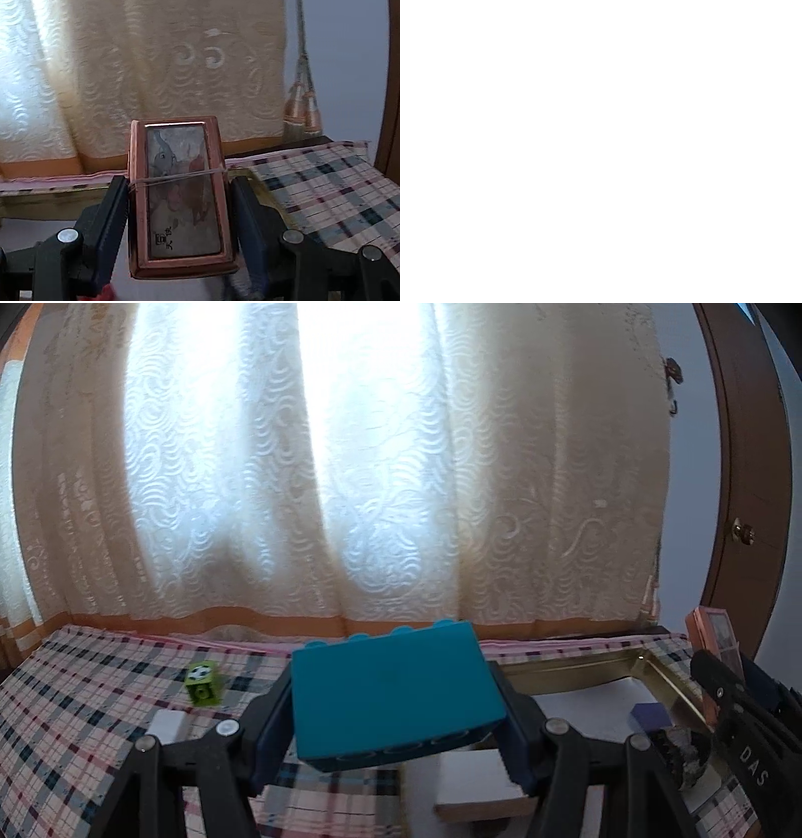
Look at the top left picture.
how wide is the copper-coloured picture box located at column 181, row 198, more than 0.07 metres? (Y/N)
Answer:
N
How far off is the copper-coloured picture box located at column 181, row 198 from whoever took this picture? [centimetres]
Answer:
10.7
